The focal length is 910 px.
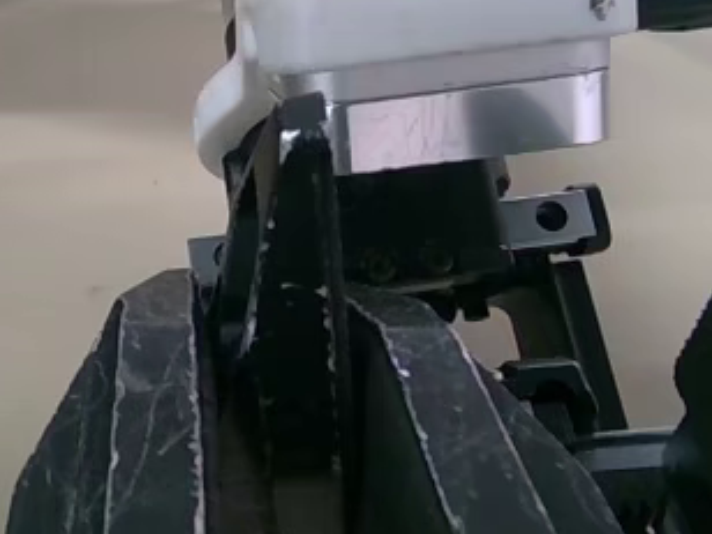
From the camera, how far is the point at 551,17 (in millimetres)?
110

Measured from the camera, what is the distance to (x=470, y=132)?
117mm

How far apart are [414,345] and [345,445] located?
0.035 feet

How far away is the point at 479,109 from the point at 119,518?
0.241 feet

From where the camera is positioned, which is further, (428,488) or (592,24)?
(592,24)

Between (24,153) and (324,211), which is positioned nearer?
(324,211)

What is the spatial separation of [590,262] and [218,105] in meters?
0.106

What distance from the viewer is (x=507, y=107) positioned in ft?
0.382

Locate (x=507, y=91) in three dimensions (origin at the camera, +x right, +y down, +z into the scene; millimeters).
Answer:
(18, -22, 115)

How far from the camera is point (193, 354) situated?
7.5 cm

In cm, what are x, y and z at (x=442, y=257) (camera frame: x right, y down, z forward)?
(1.3, -0.2, 14.5)

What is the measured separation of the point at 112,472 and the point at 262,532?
26 millimetres

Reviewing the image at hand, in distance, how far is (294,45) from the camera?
10.8 centimetres

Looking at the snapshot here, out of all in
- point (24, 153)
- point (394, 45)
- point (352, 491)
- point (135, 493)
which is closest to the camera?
point (135, 493)

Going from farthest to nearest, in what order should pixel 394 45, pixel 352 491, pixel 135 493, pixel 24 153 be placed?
pixel 24 153 → pixel 394 45 → pixel 352 491 → pixel 135 493

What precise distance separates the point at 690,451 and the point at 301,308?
59 millimetres

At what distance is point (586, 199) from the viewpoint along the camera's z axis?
15.3cm

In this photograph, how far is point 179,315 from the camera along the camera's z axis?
8.0cm

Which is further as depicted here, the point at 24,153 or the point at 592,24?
the point at 24,153

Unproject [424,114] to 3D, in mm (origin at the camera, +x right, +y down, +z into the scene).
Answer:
(8, -19, 114)

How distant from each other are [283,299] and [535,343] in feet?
0.280

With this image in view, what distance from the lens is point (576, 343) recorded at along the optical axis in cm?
14.5

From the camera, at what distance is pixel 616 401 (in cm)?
14.0
